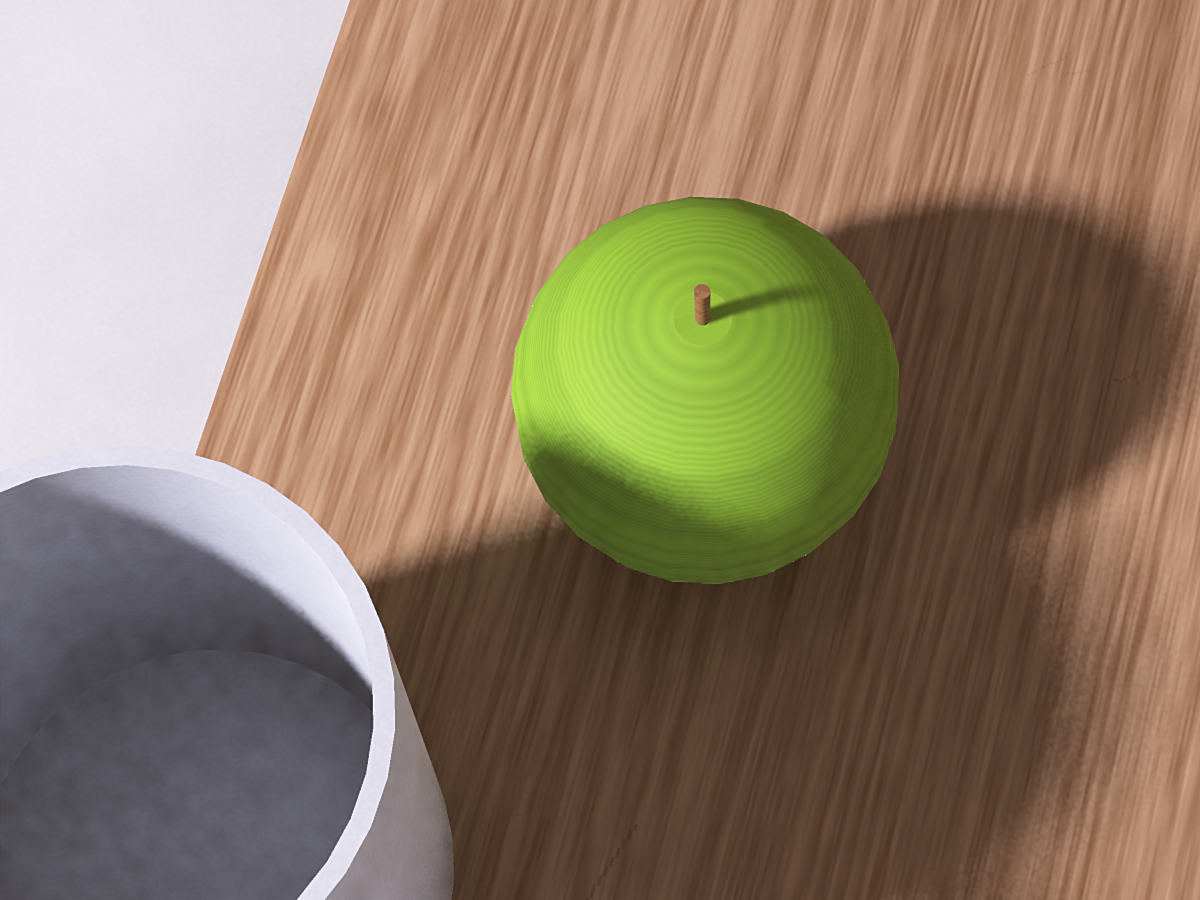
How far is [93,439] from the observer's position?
532 millimetres

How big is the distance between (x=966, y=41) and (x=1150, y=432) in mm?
83

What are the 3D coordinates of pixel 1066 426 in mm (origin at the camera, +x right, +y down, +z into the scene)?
(81, -4, 524)

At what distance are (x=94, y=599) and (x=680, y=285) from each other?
105 mm

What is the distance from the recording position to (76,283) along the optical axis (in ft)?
1.78

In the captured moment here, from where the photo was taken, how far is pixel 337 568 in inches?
16.67

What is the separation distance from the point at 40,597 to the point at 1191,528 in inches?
7.64

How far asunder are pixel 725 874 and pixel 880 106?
145 mm

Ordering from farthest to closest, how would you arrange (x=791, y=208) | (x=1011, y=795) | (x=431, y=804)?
(x=791, y=208) → (x=1011, y=795) → (x=431, y=804)

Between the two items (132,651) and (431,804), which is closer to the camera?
(431,804)

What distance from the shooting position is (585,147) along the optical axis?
0.55 meters

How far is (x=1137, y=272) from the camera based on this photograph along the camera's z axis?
1.751 ft

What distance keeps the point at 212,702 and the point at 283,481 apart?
4.3cm

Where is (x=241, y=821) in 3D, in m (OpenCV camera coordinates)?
(-0.059, 0.062, 0.500)

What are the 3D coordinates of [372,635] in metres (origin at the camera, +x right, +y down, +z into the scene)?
(-0.032, 0.026, 0.420)

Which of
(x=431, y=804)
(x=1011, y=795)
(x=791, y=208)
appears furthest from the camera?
(x=791, y=208)

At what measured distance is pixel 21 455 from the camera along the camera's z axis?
1.743ft

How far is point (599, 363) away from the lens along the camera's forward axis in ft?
1.55

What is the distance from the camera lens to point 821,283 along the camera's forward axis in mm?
477

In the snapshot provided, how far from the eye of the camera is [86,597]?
18.76 inches

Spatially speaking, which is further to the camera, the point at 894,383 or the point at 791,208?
the point at 791,208

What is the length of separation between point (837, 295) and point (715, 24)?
0.10m

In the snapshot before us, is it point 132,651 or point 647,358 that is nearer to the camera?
point 647,358
